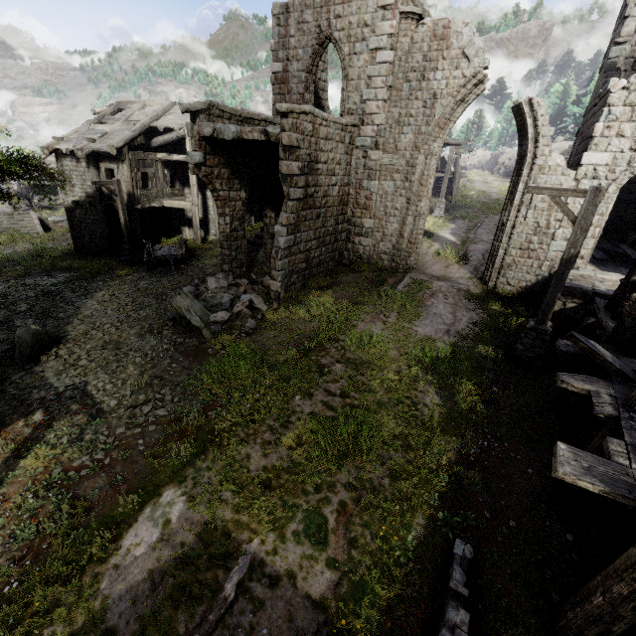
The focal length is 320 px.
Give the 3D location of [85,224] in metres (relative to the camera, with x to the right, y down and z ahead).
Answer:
(-14.78, -5.98, 20.25)

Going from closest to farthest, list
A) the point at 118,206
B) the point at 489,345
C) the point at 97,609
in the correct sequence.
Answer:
the point at 97,609
the point at 489,345
the point at 118,206

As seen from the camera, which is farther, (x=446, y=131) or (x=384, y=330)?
(x=446, y=131)

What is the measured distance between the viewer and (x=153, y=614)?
436cm

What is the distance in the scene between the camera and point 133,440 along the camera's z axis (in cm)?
695

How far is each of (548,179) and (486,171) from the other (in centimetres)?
5118

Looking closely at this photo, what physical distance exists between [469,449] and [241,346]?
638 centimetres

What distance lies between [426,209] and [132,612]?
15.0 meters

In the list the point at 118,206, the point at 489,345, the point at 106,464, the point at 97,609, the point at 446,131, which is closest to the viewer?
the point at 97,609

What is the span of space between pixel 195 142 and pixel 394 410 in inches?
438

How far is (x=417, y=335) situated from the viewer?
10266mm

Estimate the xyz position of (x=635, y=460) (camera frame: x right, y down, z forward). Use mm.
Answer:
(3972, 1784, 3979)

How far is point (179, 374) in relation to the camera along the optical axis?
887 cm

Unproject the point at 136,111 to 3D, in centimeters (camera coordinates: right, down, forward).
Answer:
(-1163, -1322, 2039)

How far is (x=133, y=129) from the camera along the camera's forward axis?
1817 cm

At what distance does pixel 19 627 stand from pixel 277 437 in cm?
435

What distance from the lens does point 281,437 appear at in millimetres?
6691

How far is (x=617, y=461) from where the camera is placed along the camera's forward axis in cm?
401

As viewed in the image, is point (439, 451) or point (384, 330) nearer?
point (439, 451)

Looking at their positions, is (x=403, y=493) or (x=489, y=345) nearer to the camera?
(x=403, y=493)

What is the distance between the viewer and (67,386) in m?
8.44

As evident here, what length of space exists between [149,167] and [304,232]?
13383mm

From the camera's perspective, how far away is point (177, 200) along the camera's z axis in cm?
2109
